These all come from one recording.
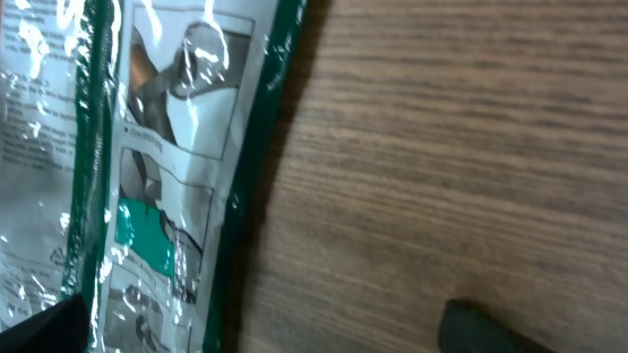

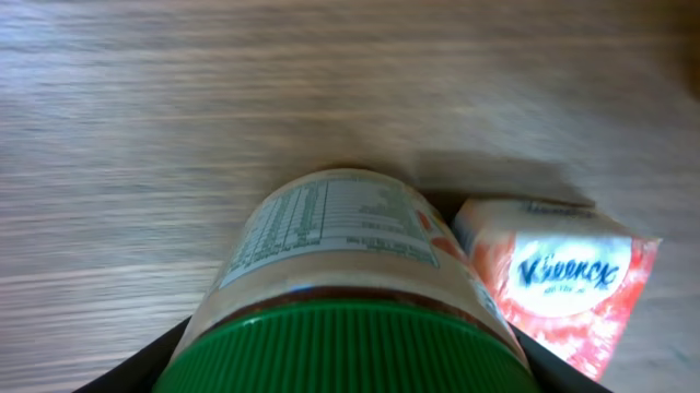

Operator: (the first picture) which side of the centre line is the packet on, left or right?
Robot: left
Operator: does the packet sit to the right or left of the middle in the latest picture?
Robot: right
